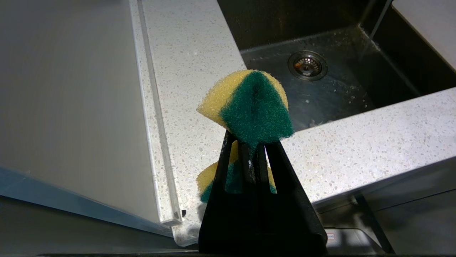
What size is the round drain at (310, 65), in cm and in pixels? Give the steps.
Actual size ~ 11.7 cm
Edges: (288, 65), (326, 65)
Size in the image = 326 - 288 = 38 px
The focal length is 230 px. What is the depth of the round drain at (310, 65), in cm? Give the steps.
Depth = focal length * actual size / size in the image = 230 * 11.7 / 38 = 70.8 cm
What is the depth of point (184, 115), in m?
0.36
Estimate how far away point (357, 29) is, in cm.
75.8
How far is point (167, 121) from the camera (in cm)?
35.1
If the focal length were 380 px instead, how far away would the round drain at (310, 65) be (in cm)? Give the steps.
Depth = focal length * actual size / size in the image = 380 * 11.7 / 38 = 117.0 cm
